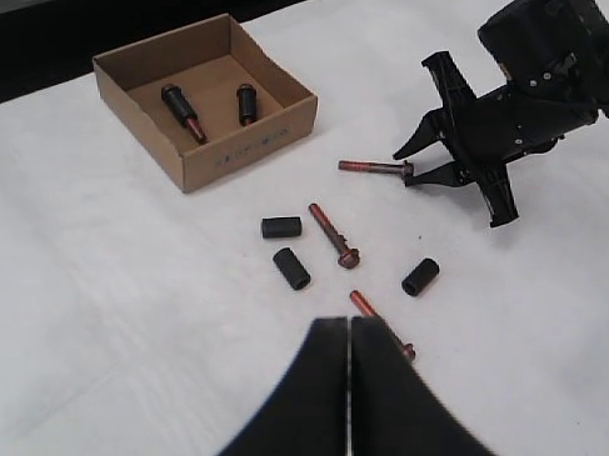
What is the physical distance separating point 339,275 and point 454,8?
1.419 feet

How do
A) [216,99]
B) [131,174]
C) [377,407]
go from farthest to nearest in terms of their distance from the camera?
[216,99] → [131,174] → [377,407]

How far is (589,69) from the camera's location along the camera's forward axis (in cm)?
40.0

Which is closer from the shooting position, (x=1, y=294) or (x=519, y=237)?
(x=1, y=294)

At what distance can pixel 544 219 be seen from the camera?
57.9 cm

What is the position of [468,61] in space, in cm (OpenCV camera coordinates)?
(19.1, -19.4, 70.3)

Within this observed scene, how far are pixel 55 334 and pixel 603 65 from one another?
0.42 metres

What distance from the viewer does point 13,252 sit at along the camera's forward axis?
49.1 cm

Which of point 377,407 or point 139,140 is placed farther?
point 139,140

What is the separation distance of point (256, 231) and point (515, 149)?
8.80 inches

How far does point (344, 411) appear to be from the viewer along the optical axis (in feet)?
0.33

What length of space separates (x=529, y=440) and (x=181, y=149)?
378 mm

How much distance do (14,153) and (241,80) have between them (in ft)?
0.72

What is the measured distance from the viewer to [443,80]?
1.580 ft

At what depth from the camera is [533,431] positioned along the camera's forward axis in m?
0.46

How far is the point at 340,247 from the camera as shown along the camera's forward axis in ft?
1.72

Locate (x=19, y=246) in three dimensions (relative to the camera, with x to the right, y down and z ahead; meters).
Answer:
(-0.218, 0.014, 0.494)

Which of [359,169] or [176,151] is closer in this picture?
[176,151]

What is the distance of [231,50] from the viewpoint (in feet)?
2.12

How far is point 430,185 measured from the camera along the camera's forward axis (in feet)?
1.92

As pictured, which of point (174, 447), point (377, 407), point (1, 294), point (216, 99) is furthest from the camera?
point (216, 99)

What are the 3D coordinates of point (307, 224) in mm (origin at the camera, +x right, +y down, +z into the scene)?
(2, -3, 544)

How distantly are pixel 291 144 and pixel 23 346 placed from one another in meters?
0.28
